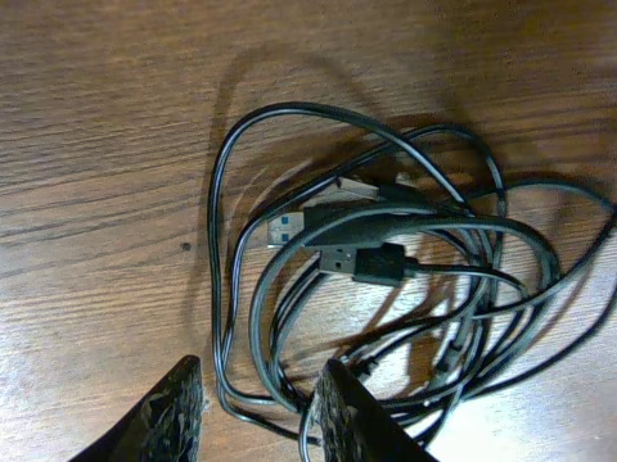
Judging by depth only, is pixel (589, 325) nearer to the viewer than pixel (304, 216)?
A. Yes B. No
B

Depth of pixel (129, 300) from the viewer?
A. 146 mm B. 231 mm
A

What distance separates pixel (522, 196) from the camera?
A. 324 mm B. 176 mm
B

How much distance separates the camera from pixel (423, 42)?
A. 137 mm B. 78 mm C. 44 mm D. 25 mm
A

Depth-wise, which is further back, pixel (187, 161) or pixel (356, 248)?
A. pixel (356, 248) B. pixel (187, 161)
A

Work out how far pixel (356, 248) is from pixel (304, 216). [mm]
23 mm.

